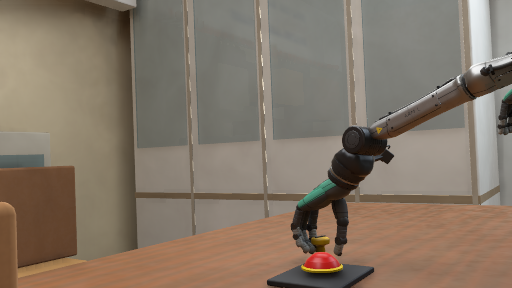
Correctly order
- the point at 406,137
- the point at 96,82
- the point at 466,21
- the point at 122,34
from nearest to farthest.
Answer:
the point at 466,21
the point at 406,137
the point at 96,82
the point at 122,34

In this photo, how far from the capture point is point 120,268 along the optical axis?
920 millimetres

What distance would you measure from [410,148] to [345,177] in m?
1.613

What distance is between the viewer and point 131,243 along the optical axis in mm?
3556

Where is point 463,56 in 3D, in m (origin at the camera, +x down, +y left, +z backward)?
(-0.402, -0.954, -2.189)

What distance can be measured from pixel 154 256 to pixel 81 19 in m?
2.703

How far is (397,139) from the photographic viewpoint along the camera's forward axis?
92.78 inches

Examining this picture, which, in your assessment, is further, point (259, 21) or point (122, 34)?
point (122, 34)

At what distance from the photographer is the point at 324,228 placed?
1312mm

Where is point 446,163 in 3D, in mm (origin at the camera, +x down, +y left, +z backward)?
(91, -892, -2230)

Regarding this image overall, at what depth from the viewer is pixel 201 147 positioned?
120.11 inches

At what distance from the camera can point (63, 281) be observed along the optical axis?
835 millimetres

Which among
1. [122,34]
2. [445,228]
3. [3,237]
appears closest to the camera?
[3,237]

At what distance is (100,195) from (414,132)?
85.44 inches

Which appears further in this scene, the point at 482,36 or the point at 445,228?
the point at 482,36

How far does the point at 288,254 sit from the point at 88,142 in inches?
102.88

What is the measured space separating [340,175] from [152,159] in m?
2.613

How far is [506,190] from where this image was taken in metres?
2.732

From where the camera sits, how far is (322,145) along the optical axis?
8.469 ft

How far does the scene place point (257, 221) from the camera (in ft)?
4.955

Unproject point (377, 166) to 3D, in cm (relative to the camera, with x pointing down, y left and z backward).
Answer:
(11.4, -61.6, -241.3)

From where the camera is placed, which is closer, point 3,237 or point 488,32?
point 3,237

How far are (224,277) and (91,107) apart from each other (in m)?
2.772
